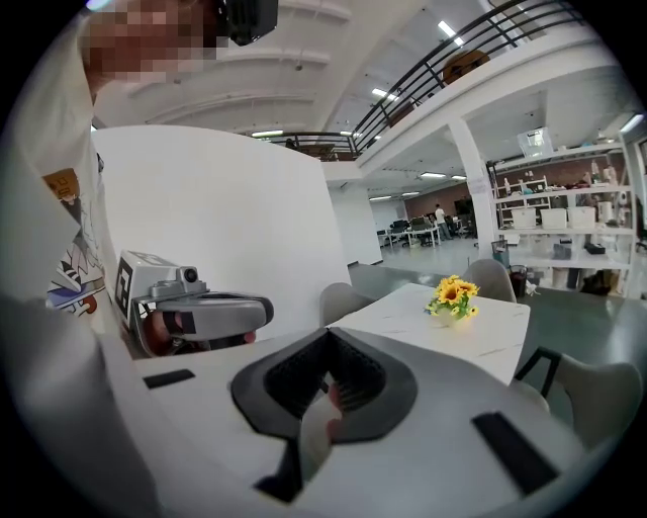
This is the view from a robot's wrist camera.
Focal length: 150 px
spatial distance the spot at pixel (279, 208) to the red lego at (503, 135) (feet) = Can't see any red lego.
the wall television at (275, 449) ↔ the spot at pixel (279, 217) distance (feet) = Wall television not visible.
table (x, y) = (445, 335)
the spot at pixel (435, 189) → the spot at pixel (423, 225) length (feet) = 6.1
depth to the spot at pixel (368, 210) (feet) = 16.6
